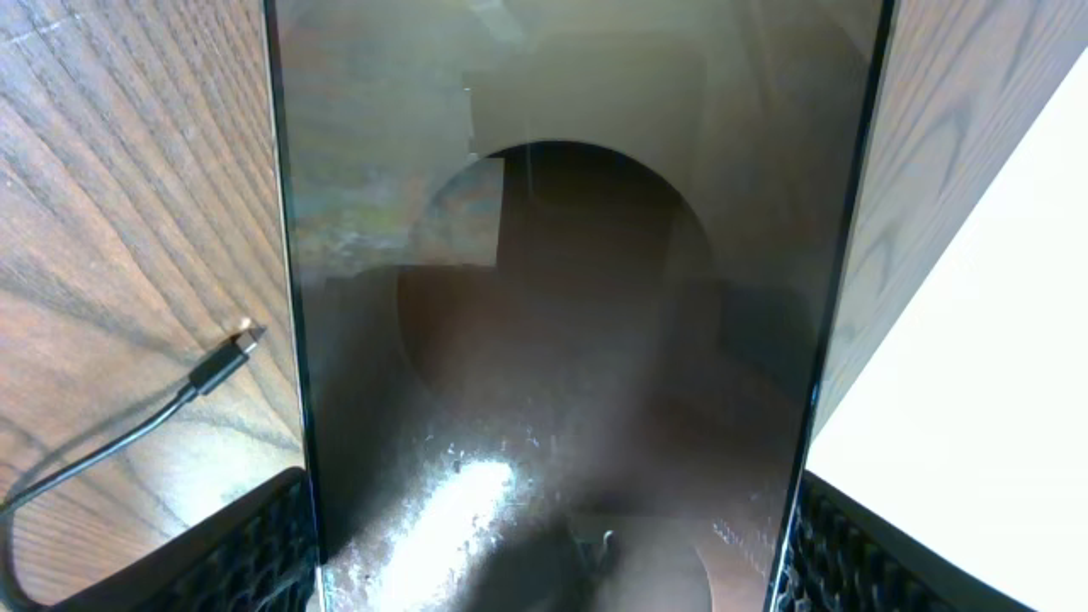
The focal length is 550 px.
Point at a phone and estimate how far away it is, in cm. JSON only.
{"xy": [572, 162], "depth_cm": 7.4}
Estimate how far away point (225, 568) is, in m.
0.071
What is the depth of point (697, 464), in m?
0.087
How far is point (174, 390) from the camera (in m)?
0.237
